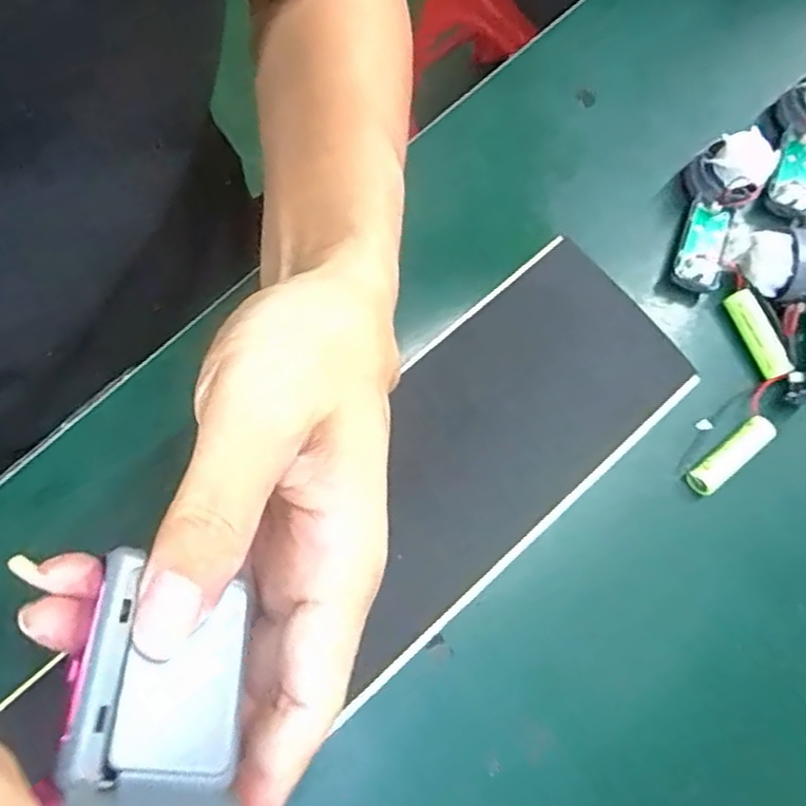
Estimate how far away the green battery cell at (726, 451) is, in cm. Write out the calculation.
Edges: (692, 490), (770, 421)
Physical size ≈ 5.4 cm
Apparent size = √((770 - 692)² + (490 - 421)²) = 104 px
Focal length ≈ 690 px
Distance from the camera = focal length · physical size / apparent size = 690 · 5.4 / 104 = 35.8 cm
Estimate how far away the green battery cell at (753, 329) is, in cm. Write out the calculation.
Edges: (736, 291), (782, 376)
Physical size ≈ 5.2 cm
Apparent size = √((782 - 736)² + (376 - 291)²) = 97 px
Distance from the camera = focal length · physical size / apparent size = 690 · 5.2 / 97 = 37.0 cm
